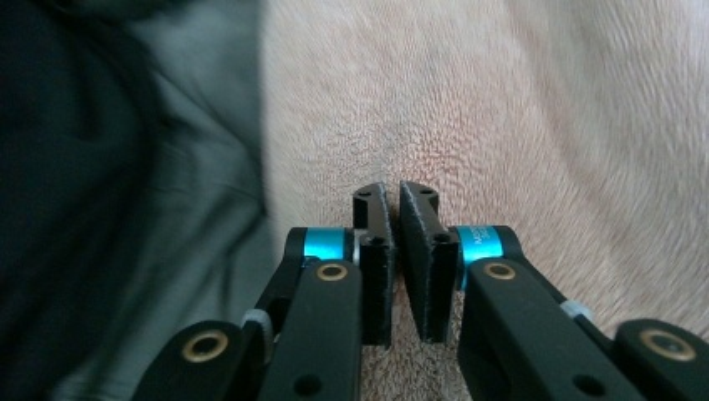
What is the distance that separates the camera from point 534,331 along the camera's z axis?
0.06m

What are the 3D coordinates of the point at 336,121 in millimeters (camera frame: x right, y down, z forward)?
(-8, -35, 163)

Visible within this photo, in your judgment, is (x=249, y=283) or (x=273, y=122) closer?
(x=273, y=122)

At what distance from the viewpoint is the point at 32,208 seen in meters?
0.17

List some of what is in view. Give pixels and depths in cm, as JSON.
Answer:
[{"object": "towel", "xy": [504, 101], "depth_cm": 15.5}]

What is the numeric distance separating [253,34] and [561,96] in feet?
0.80

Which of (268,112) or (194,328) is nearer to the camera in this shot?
(194,328)

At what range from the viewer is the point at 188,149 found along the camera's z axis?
0.864 feet

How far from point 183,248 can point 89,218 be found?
0.06 metres

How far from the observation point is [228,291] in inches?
8.82

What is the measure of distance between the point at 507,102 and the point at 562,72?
30 millimetres

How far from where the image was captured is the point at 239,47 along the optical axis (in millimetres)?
297

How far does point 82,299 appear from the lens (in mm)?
191

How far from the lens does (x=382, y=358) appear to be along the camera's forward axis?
10.0cm

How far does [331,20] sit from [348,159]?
8.2 cm

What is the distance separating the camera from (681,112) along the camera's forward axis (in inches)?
5.23

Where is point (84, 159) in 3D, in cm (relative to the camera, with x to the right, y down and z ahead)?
(-14.6, -2.2, 19.6)

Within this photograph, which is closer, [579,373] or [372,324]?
[579,373]
